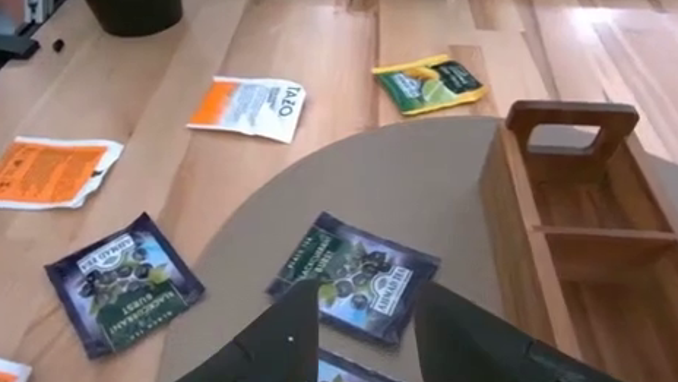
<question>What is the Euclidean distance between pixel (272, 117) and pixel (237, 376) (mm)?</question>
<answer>The Euclidean distance from pixel (272, 117) to pixel (237, 376) measures 309 mm.</answer>
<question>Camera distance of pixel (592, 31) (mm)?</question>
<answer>The z-distance from the camera to pixel (592, 31) is 462 mm.</answer>
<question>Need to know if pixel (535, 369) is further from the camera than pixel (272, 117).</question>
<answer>no</answer>
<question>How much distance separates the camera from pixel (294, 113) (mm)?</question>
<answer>As far as I can tell, pixel (294, 113) is 359 mm from the camera.</answer>
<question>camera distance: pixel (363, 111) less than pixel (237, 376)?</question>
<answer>no</answer>
